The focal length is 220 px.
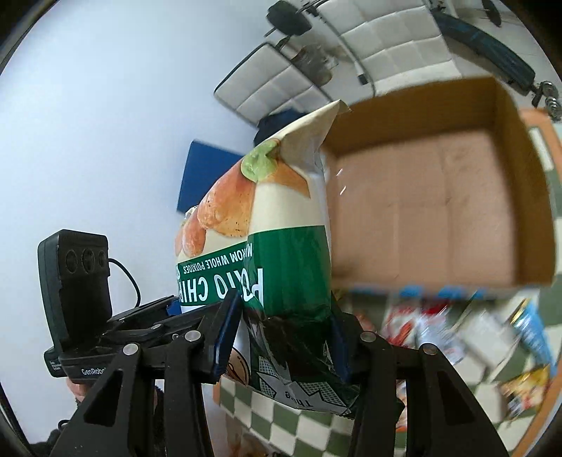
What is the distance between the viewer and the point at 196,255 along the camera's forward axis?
0.448 ft

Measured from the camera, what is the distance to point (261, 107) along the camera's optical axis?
895 mm

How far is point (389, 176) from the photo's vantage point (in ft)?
1.01

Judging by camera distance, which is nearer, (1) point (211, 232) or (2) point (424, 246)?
(1) point (211, 232)

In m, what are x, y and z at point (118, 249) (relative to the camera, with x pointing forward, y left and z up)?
(0.566, 0.525, -0.036)

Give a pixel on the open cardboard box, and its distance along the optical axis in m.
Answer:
[439,211], 0.242 m

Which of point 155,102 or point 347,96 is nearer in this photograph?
point 155,102

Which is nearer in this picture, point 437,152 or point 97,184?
point 437,152

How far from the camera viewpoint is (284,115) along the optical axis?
0.88 m

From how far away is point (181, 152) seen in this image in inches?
29.03

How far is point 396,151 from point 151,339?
38.6 cm

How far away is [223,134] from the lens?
88.4 centimetres

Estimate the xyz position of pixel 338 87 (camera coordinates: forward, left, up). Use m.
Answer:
(1.335, -0.462, 1.174)

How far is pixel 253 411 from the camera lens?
42.9 cm

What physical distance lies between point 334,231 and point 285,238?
28.9 centimetres

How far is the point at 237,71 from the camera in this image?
71.8 centimetres

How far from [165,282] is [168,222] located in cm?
21.3

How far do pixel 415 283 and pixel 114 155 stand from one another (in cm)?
88.7
